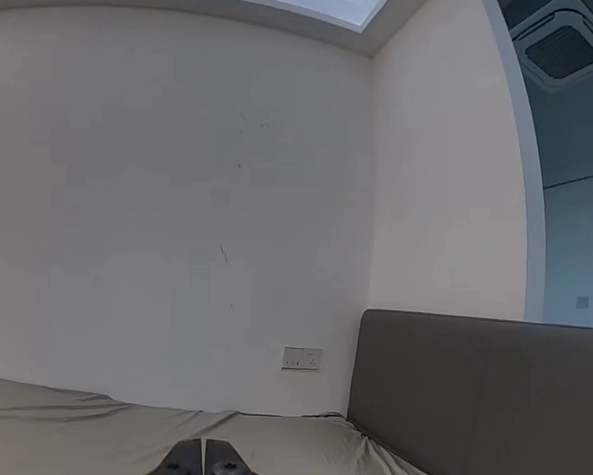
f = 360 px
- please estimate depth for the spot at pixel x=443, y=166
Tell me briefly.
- 130 cm.
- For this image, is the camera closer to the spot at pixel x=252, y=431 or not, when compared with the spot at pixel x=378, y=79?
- Yes.
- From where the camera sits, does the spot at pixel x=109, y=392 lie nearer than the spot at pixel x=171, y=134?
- Yes.
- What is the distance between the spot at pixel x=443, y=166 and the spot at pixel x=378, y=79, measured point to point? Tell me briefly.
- Looks like 77 cm.
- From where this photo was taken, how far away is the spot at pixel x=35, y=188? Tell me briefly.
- Depth: 119 cm.
